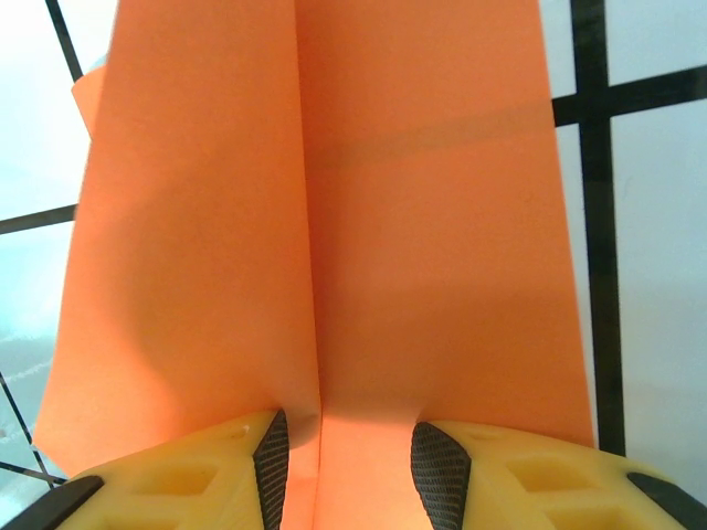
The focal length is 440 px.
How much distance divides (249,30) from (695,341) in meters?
0.078

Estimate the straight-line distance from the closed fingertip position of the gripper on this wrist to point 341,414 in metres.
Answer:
0.006

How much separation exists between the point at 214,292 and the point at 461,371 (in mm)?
48

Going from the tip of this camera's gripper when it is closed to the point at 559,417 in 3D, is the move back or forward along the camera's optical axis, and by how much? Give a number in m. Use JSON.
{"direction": "back", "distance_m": 0.021}

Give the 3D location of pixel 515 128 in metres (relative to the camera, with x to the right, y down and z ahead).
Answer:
(0.023, -0.020, 0.060)

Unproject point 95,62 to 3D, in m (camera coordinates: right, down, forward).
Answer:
(-0.050, -0.040, 0.084)

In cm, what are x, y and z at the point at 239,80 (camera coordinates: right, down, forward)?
(-1.8, -3.0, 6.8)

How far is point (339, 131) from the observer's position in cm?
7.0

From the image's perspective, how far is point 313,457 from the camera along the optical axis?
0.100m

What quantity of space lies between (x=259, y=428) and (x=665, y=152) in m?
0.075

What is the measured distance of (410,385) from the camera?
8.2 centimetres

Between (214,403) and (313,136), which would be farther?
(214,403)

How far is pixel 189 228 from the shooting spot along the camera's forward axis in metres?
0.078

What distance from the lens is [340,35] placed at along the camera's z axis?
0.065 meters

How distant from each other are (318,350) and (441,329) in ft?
0.086

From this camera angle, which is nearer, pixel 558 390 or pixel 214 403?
pixel 558 390

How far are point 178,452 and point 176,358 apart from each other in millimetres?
22

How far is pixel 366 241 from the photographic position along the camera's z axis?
0.075 m

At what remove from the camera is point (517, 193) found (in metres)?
0.063

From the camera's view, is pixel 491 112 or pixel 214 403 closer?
pixel 491 112

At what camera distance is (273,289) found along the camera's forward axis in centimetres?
8.3

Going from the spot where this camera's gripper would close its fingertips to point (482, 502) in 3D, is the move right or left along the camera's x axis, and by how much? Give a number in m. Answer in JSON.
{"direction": "right", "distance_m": 0.017}

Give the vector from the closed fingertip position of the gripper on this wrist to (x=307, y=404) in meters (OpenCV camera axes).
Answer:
(-0.012, -0.005, 0.001)

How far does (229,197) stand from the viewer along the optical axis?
76 millimetres

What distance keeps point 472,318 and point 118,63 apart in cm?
7.0
